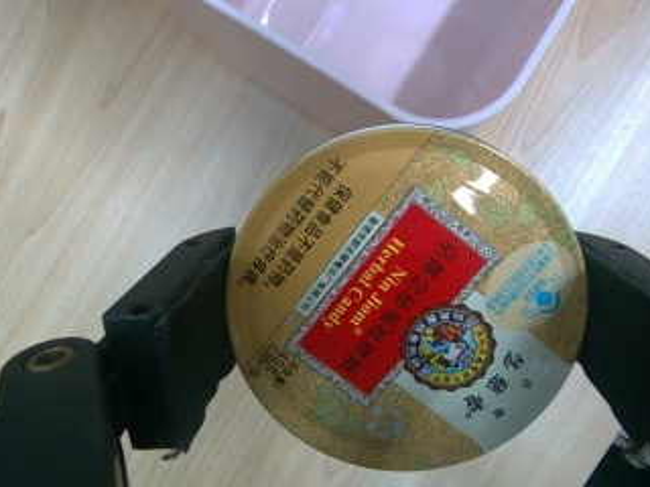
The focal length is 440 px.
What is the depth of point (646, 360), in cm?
7.1
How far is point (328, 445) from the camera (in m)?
0.09
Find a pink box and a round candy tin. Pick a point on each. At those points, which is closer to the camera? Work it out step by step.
Pink box: at (370, 61), depth ≈ 24.3 cm
Round candy tin: at (407, 270), depth ≈ 8.1 cm
Compare the depths: 8.1 < 24.3
Closer: round candy tin
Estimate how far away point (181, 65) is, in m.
0.26
